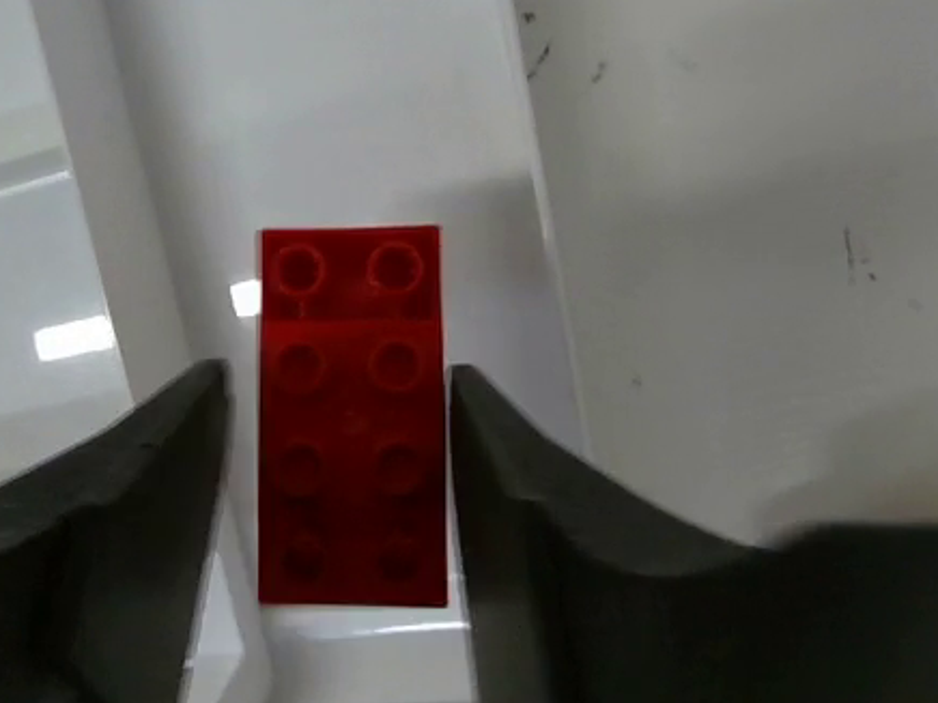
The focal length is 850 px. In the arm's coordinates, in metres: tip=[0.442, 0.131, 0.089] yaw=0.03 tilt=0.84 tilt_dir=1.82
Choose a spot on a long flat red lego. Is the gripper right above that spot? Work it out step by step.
Long flat red lego: pixel (349, 325)
Going straight down, the gripper lands at: (334, 383)
Offset right in the picture ≈ 0.006 m
Offset up in the picture ≈ 0.012 m
Picture right, in the arm's axes = (cos(yaw), sin(yaw)) = (cos(0.03), sin(0.03)) = (1.000, 0.030)
Picture up, in the arm's axes = (-sin(yaw), cos(yaw)) = (-0.030, 1.000)
Move = offset right × picture right + offset up × picture up = 0.006 × (1.000, 0.030) + 0.012 × (-0.030, 1.000) = (0.006, 0.012) m
New position = tip + move = (0.442, 0.131) + (0.006, 0.012) = (0.448, 0.143) m
Length of the move = √(0.006² + 0.012²) = 0.013 m
Lined up (within 0.02 m)? 0.013 < 0.02, so yes
